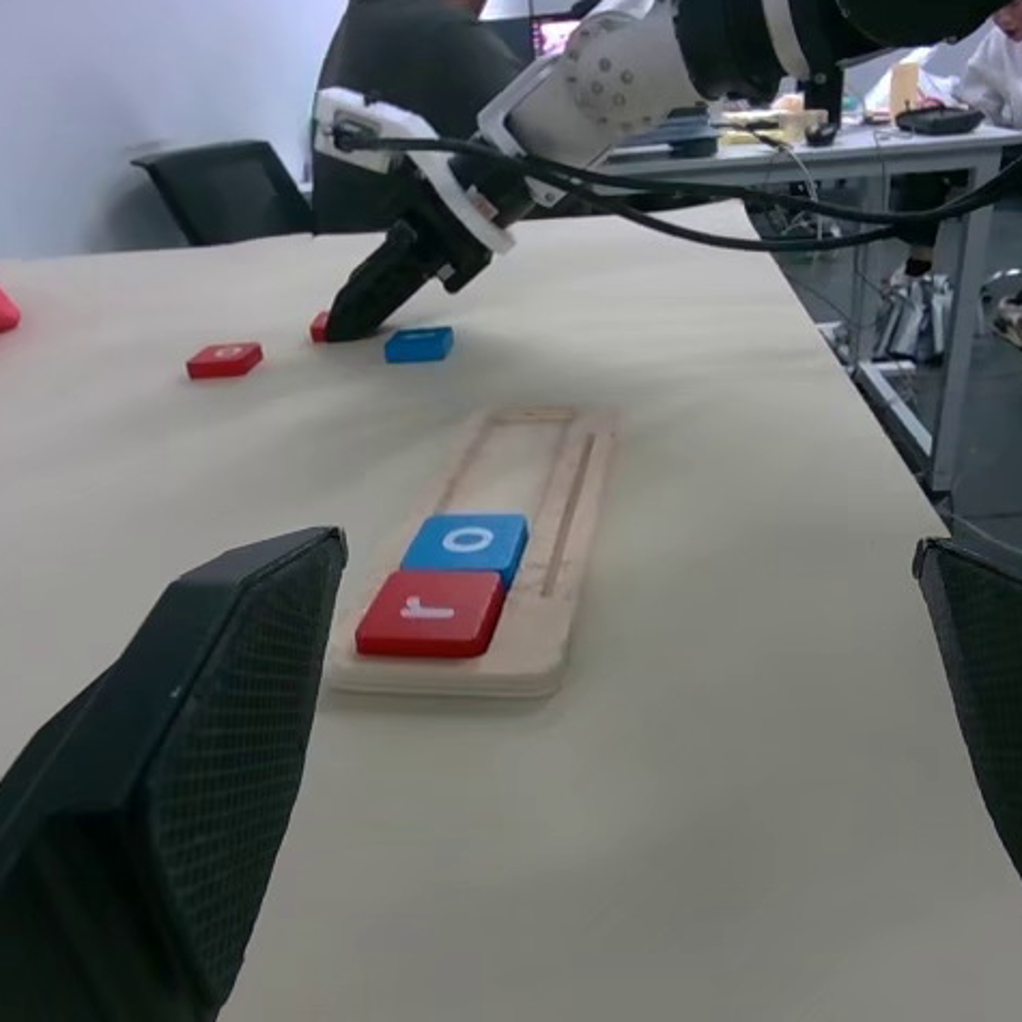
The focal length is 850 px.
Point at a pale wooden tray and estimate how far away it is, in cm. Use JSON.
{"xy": [556, 450], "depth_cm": 29.2}
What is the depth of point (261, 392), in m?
0.38
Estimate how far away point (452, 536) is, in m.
0.23
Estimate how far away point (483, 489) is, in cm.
27.1
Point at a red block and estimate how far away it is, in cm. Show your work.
Location: (427, 612)
Endpoints: (369, 612), (498, 616)
Span in the image = sqrt((498 - 369)^2 + (616 - 612)^2) = 129 px
Physical span ≈ 3.1 cm
Depth = focal length * physical span / span in the image = 850 * 3.1 / 129 = 20.4 cm
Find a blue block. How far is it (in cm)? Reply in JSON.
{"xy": [455, 538], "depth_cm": 22.4}
